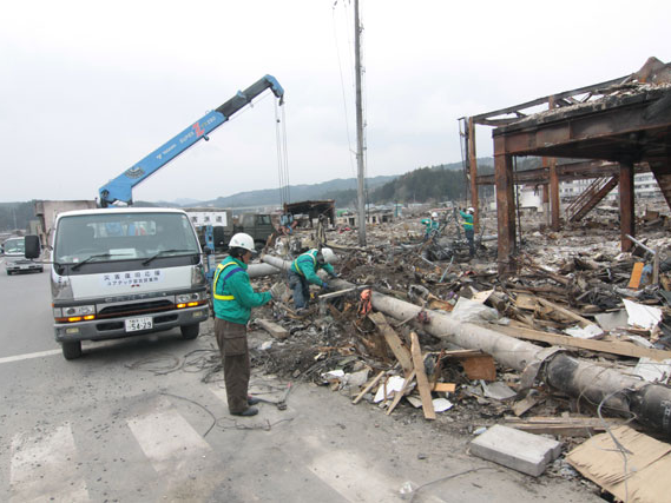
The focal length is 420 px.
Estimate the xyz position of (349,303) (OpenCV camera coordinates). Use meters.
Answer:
(0.25, 0.92, 7.52)

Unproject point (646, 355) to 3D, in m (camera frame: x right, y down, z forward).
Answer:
(3.37, 1.13, 4.57)

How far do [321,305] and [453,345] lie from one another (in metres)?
2.94

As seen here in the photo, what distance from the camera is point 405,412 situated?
437 centimetres

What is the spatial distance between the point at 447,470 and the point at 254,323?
5.21 m

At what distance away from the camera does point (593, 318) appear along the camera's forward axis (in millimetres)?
6421

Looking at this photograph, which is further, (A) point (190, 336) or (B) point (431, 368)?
(A) point (190, 336)

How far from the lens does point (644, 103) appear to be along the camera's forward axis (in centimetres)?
770

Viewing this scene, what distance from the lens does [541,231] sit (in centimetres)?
2348

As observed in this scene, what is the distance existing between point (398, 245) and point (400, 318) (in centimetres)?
969

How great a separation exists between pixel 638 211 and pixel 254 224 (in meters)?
32.1

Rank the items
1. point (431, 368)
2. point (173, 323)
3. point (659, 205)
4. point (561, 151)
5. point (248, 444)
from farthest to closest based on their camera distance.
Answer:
point (659, 205), point (561, 151), point (173, 323), point (431, 368), point (248, 444)

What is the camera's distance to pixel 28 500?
10.3 ft

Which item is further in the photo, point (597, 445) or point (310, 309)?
point (310, 309)

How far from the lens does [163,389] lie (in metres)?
5.18

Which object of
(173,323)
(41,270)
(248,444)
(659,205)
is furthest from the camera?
(659,205)

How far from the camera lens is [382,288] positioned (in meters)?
8.04

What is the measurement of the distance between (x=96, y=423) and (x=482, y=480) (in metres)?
3.75

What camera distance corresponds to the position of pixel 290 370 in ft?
18.4

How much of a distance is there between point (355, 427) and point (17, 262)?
2234 cm

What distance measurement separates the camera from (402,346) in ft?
17.5

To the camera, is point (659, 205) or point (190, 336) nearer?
point (190, 336)

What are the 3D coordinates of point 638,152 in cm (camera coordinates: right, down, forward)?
(863, -282, 1200)
